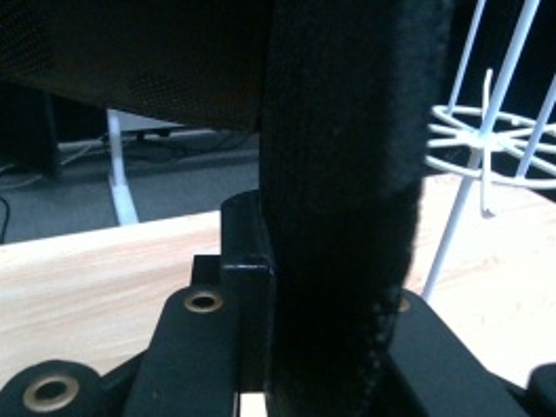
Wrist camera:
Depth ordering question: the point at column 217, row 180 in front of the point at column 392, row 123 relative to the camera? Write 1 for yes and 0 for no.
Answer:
0
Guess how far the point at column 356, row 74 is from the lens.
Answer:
0.05 meters.
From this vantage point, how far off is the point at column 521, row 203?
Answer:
0.65 meters.
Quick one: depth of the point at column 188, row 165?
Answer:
1.93 meters.
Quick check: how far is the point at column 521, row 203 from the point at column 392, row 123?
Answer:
0.68 meters.
